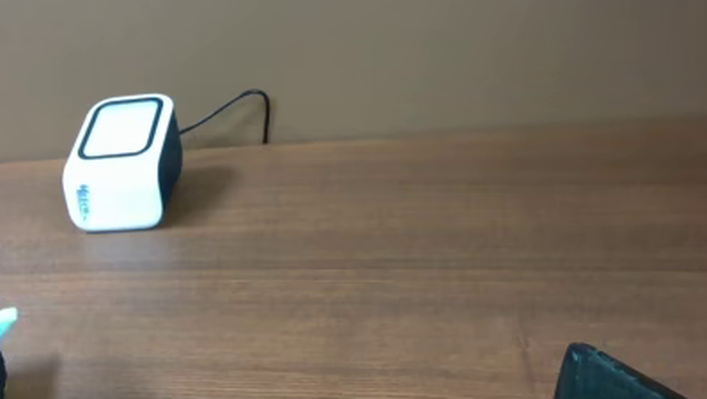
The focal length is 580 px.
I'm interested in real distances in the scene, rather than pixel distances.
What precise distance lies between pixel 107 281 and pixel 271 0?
1.028 ft

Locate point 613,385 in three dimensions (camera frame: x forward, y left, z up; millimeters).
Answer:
(87, -36, -26)

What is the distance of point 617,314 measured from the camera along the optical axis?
0.37m

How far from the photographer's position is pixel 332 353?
35.7 cm

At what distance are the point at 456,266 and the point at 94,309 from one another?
0.862 ft

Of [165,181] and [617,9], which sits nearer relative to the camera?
[165,181]

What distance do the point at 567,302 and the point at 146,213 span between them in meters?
0.34

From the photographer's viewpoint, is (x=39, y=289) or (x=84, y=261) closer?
(x=39, y=289)

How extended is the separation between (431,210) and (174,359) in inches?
9.44

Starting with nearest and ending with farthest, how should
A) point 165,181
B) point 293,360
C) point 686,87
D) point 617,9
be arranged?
point 293,360, point 165,181, point 617,9, point 686,87

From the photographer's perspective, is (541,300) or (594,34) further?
(594,34)

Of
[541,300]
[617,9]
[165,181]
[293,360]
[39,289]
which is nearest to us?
[293,360]

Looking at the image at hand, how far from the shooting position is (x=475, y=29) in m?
0.57

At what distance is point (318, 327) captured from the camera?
14.86 inches

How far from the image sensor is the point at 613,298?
385 mm

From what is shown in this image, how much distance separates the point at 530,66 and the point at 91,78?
0.47 meters

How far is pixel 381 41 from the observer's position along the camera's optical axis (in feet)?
1.91

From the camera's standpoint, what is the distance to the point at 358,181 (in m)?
0.55

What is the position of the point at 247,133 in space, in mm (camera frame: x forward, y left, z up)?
(640, 121, 74)

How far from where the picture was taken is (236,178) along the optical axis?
573mm

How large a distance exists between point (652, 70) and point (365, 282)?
0.38 meters

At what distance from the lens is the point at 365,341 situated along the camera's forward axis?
364 mm

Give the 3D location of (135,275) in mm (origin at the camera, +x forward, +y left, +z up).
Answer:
(438, 171, -60)
